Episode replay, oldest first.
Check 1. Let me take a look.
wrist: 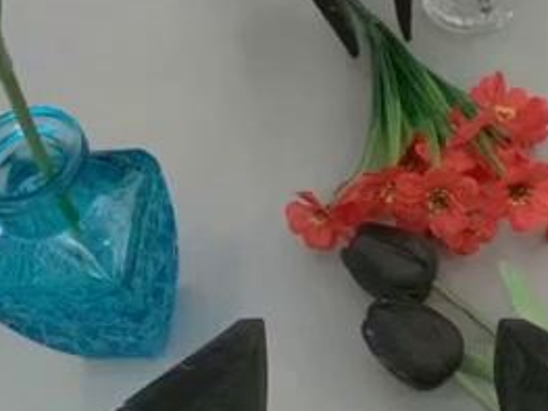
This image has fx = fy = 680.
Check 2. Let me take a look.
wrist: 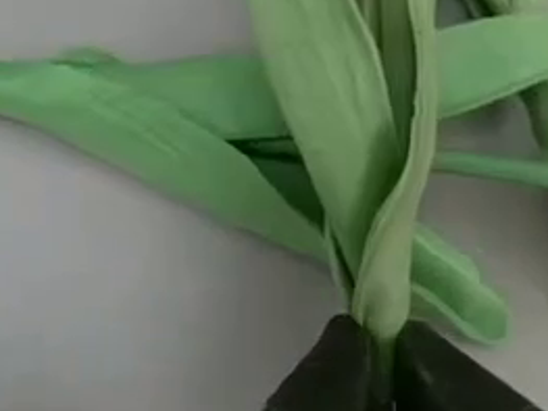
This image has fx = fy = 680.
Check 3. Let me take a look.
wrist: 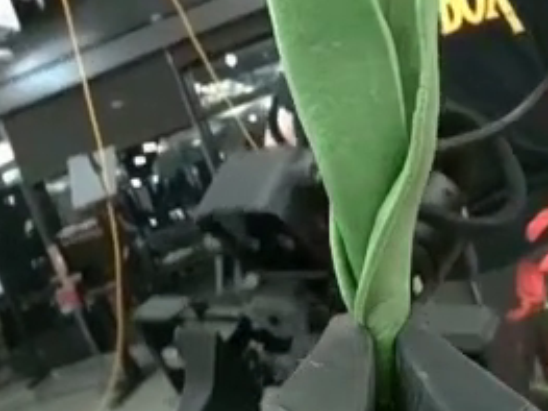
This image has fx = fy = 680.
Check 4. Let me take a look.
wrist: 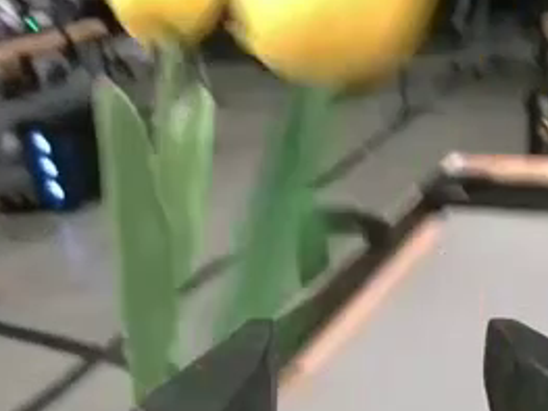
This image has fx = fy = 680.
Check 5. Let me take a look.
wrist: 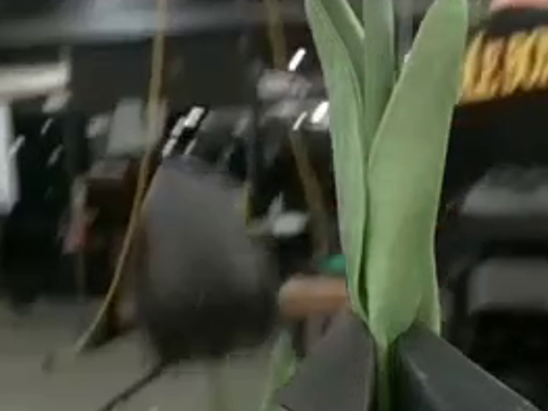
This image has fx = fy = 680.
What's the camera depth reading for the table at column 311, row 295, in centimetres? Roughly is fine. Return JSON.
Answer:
{"result_cm": 182}
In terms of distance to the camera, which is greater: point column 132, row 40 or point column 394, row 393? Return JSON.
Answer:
{"result": "point column 132, row 40"}
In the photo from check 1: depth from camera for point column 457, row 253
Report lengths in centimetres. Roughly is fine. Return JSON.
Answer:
{"result_cm": 34}
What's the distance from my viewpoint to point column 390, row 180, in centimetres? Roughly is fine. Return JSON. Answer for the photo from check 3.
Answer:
{"result_cm": 10}
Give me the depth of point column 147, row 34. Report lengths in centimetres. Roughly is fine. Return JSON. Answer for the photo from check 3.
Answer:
{"result_cm": 486}
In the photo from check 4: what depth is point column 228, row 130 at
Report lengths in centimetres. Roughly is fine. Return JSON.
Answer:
{"result_cm": 445}
